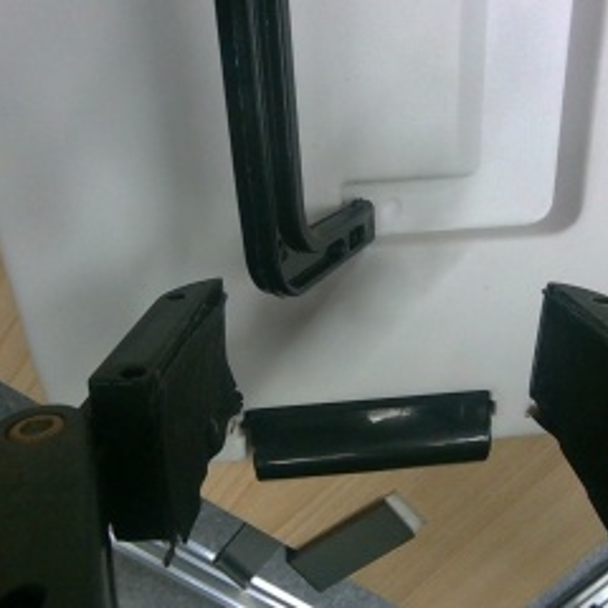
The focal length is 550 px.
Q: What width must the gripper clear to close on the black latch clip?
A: 1.9 cm
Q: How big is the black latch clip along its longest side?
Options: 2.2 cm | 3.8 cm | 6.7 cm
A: 6.7 cm
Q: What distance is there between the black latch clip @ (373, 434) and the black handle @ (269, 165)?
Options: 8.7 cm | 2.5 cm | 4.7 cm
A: 8.7 cm
